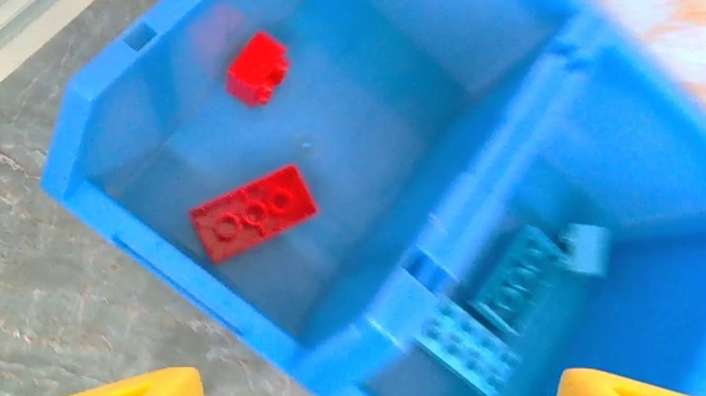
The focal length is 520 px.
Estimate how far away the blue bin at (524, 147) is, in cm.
26.2
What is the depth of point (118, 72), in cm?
19.2
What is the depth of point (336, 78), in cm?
33.5
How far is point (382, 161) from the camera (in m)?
0.335
